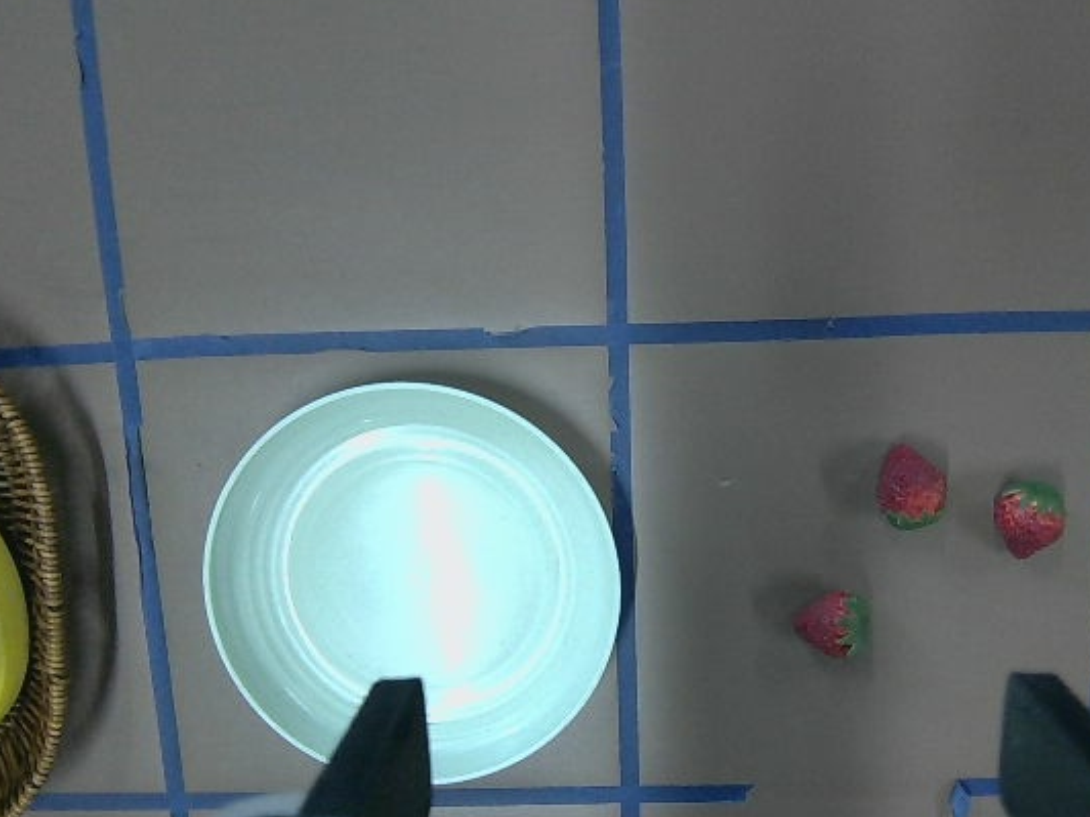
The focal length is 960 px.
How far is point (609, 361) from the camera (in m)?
0.450
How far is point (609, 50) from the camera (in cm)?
42.3
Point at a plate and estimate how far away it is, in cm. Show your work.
Pixel: (402, 531)
Edges: (207, 537), (618, 621)
Span in the image = √((618 - 207)² + (621 - 537)²) = 419 px
Actual span ≈ 19.9 cm
Distance from the camera = focal length · actual span / span in the image = 960 · 19.9 / 419 = 45.6 cm
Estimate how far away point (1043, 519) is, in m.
0.435
